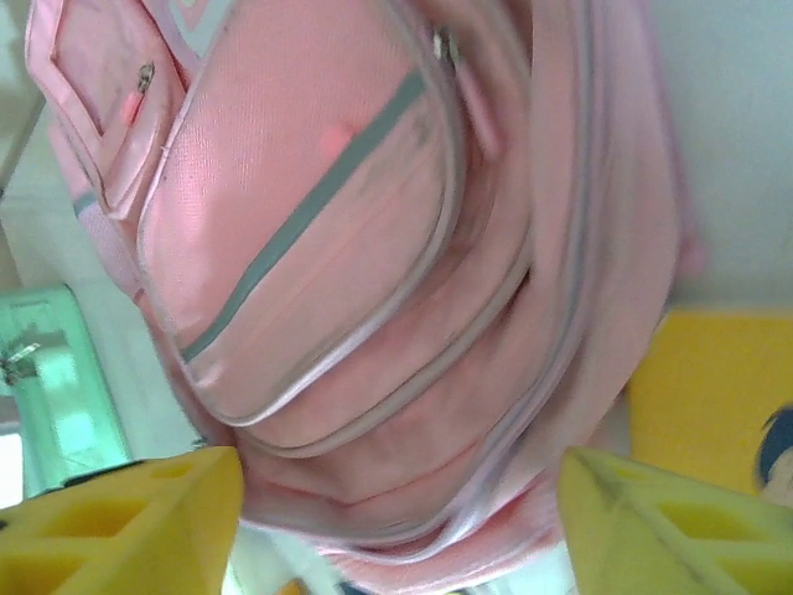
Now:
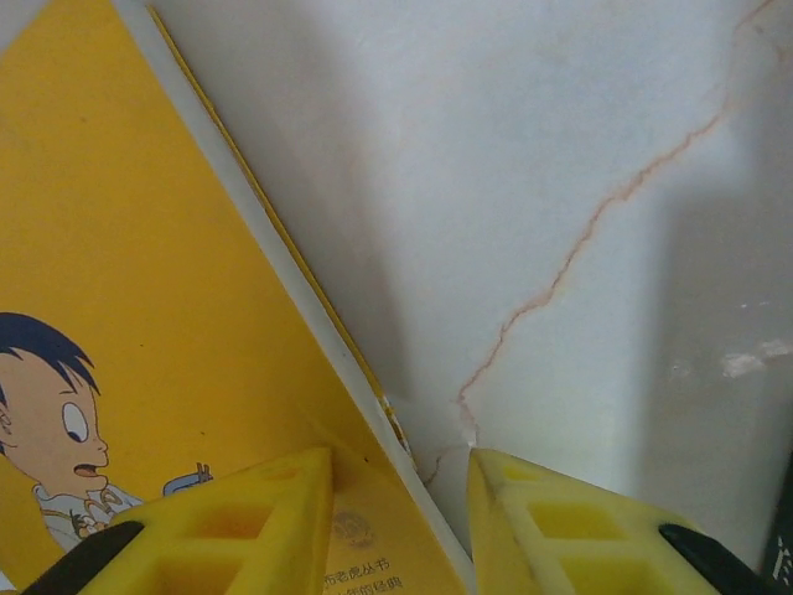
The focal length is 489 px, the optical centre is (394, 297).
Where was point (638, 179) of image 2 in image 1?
out of view
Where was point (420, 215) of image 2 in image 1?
out of view
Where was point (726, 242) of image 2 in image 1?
out of view
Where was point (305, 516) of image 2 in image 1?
on the gripper
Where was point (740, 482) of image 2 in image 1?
out of view
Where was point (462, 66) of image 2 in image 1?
out of view
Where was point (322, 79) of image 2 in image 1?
out of view
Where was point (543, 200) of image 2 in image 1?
out of view
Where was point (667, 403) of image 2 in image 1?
out of view
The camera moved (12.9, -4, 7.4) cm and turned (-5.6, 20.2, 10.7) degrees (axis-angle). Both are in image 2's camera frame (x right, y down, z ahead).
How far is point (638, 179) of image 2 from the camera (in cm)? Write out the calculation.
In image 1: out of view, so can't triangulate
Estimated depth ≈ 7.2 cm
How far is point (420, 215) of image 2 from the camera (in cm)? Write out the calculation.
In image 1: out of view, so can't triangulate
Estimated depth ≈ 8.3 cm
